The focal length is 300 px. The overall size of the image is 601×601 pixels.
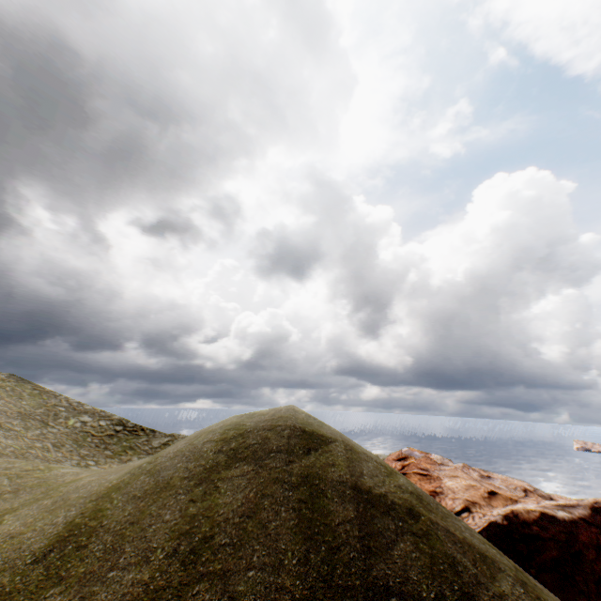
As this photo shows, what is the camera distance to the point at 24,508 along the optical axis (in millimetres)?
9008

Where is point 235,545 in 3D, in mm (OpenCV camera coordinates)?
(-1519, 5695, 6996)

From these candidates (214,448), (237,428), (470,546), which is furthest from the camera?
(237,428)

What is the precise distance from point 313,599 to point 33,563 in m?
6.30

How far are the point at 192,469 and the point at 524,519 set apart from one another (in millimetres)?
15709

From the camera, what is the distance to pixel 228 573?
21.1ft

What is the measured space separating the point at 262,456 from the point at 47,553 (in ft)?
17.9

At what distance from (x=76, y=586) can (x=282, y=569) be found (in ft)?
14.1

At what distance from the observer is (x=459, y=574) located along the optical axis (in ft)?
23.6

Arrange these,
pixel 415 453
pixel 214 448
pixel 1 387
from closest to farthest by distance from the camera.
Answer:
1. pixel 214 448
2. pixel 415 453
3. pixel 1 387

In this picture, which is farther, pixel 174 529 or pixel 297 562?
pixel 174 529

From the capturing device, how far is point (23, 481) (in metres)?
11.8

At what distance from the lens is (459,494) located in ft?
56.0

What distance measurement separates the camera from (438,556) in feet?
24.4

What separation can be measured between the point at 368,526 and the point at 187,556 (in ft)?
14.5

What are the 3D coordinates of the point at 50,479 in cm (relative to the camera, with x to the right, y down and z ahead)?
(-1024, 732, 1230)

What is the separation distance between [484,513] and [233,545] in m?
14.4

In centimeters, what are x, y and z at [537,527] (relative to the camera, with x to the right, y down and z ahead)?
(1116, 1067, 1414)

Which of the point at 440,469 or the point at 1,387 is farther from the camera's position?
the point at 1,387

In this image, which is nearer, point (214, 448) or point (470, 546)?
point (470, 546)

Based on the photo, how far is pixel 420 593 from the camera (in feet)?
21.2

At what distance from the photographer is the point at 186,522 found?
7.59 meters

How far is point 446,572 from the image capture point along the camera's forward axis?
23.2ft
